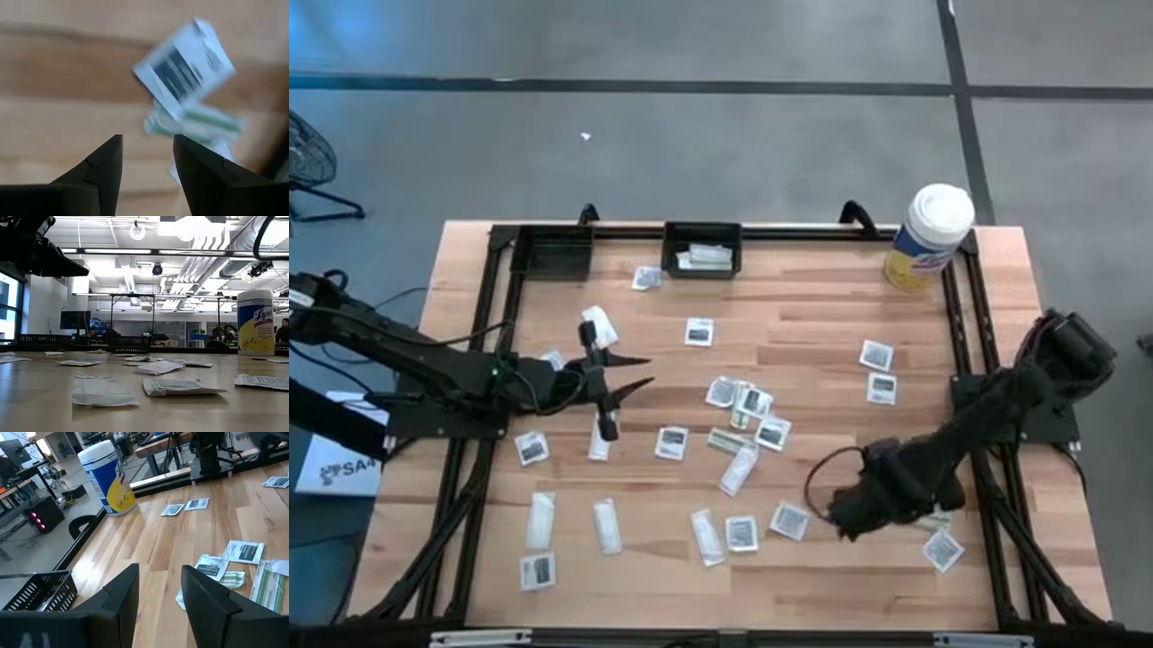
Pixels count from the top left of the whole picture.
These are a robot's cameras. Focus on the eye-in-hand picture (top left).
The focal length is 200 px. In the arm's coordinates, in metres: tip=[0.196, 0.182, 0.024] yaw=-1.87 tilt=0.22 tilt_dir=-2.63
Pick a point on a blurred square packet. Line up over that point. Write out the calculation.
Blurred square packet: pixel (183, 66)
Spot straight below the gripper: (138, 109)
Offset right in the image ≈ 0.029 m
Offset up in the image ≈ 0.030 m
Image right, in the arm's axes = (cos(yaw), sin(yaw)) = (cos(-1.87), sin(-1.87)) = (-0.295, -0.956)
Image up, in the arm's axes = (-sin(yaw), cos(yaw)) = (0.956, -0.295)
Move = offset right × image right + offset up × image up = 0.029 × (-0.295, -0.956) + 0.030 × (0.956, -0.295) = (0.020, -0.037) m
Target = tip + move = (0.196, 0.182) + (0.020, -0.037) = (0.216, 0.145) m
Length of the move = √(0.020² + (-0.037)²) = 0.042 m
Lined up before the move (within 0.02 m)? 0.042 ≥ 0.02, so no
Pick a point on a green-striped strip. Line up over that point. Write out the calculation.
Green-striped strip: pixel (195, 122)
Spot straight below the gripper: (138, 109)
Offset right in the image ≈ 0.046 m
Offset up in the image ≈ -0.017 m
Image right, in the arm's axes = (cos(yaw), sin(yaw)) = (cos(-1.87), sin(-1.87)) = (-0.295, -0.956)
Image up, in the arm's axes = (-sin(yaw), cos(yaw)) = (0.956, -0.295)
Move = offset right × image right + offset up × image up = 0.046 × (-0.295, -0.956) + (-0.017) × (0.956, -0.295) = (-0.030, -0.039) m
Target = tip + move = (0.196, 0.182) + (-0.030, -0.039) = (0.166, 0.143) m
Length of the move = √((-0.030)² + (-0.039)²) = 0.049 m
Lined up before the move (within 0.02 m)? 0.049 ≥ 0.02, so no
